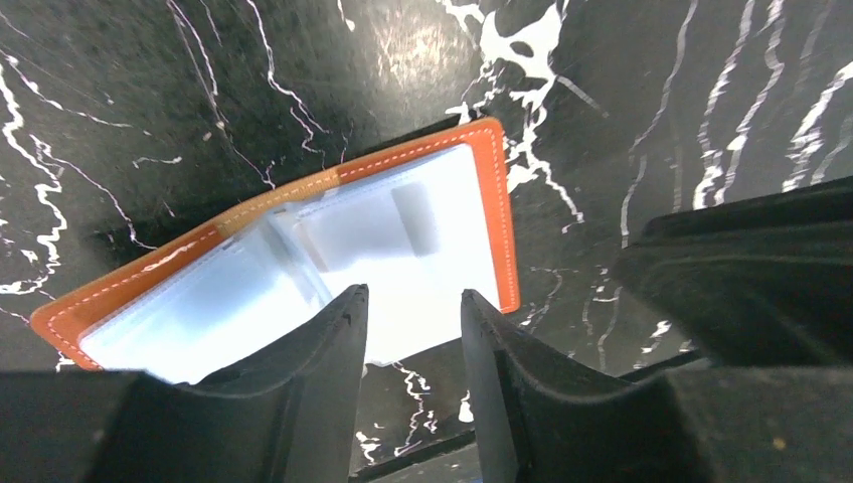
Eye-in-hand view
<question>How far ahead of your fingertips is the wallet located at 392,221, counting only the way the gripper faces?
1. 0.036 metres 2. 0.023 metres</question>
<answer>2. 0.023 metres</answer>
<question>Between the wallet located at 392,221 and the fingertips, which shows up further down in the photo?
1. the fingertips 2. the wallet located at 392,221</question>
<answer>1. the fingertips</answer>
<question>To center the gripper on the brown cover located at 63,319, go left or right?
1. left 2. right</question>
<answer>1. left</answer>
